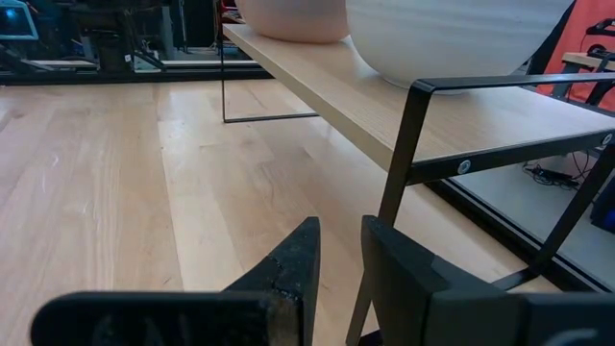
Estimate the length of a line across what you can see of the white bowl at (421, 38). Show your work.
True span ≈ 12.1 cm
Edge pixels: (354, 43), (541, 43)
Span in pixels = 541 - 354 = 187 px
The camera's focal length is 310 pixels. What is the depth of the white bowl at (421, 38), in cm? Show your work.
Distance from the camera = focal length · true span / span in pixels = 310 · 12.1 / 187 = 20.1 cm
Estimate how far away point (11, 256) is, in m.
0.242
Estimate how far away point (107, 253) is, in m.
0.254
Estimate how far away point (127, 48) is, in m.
0.610
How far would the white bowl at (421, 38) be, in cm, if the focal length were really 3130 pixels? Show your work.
Distance from the camera = focal length · true span / span in pixels = 3130 · 12.1 / 187 = 202.5 cm
